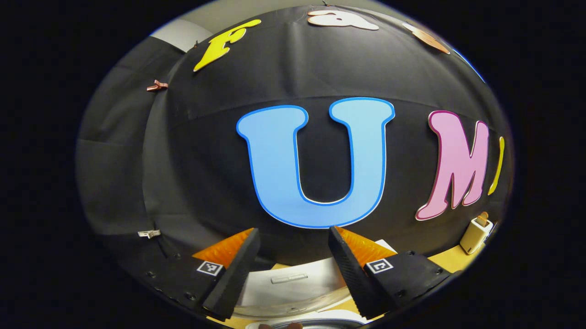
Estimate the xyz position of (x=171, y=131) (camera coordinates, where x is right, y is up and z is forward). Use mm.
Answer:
(-450, 161, 388)

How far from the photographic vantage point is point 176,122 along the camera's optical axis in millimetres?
377

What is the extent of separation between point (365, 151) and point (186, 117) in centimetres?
52.5

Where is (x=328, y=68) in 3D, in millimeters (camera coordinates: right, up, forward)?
(78, 255, 246)

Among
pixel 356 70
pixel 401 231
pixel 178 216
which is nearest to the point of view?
pixel 356 70

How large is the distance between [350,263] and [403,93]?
35.3 centimetres

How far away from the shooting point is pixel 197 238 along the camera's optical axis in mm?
413

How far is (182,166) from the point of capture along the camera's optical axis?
1.303ft

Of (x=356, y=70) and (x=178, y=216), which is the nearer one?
(x=356, y=70)

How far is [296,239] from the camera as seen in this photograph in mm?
343

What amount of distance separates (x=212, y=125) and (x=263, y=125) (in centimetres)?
16.0

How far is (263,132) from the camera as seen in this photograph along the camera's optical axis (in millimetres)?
304

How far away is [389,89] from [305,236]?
1.436 ft

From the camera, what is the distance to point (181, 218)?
15.73 inches

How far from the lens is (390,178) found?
25.0cm

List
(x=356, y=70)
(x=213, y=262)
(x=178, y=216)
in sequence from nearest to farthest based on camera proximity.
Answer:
(x=213, y=262) → (x=356, y=70) → (x=178, y=216)

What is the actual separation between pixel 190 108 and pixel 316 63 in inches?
15.86

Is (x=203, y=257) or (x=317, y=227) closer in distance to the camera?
(x=203, y=257)

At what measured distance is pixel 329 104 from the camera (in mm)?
261

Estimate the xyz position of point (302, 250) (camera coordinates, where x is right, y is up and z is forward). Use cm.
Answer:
(2.8, -25.7, 35.5)

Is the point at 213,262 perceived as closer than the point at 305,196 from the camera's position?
Yes

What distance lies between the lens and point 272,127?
0.297 metres

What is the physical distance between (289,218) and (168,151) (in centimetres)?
50.0
